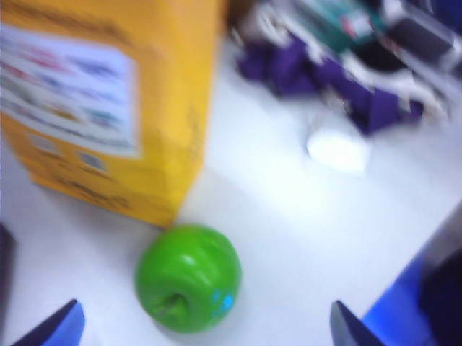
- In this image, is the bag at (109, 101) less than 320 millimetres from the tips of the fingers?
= yes
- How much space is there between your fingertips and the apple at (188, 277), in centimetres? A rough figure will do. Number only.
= 14
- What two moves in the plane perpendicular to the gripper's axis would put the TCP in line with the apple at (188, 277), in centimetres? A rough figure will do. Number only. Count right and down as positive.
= -2, 9
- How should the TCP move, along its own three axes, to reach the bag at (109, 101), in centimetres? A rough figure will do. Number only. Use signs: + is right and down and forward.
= -7, -2, 12
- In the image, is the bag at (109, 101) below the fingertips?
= no
